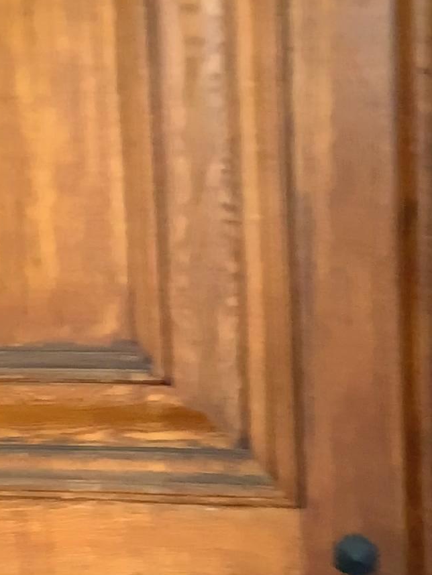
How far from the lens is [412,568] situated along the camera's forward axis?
146 centimetres

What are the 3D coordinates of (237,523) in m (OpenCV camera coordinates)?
(0.03, 0.33, 1.50)

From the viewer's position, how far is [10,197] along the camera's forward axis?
1.50 meters

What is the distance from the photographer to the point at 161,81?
1.41 metres

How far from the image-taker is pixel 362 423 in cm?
144

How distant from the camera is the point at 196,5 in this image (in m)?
1.39

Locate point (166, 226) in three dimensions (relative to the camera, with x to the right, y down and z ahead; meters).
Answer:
(-0.07, -0.08, 1.44)

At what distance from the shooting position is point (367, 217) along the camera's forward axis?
1.39 metres

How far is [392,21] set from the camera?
1.34 metres

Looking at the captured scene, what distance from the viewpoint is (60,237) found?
58.6 inches

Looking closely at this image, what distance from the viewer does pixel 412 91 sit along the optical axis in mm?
1350

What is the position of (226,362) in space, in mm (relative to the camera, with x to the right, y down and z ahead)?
(15, 103, 1467)
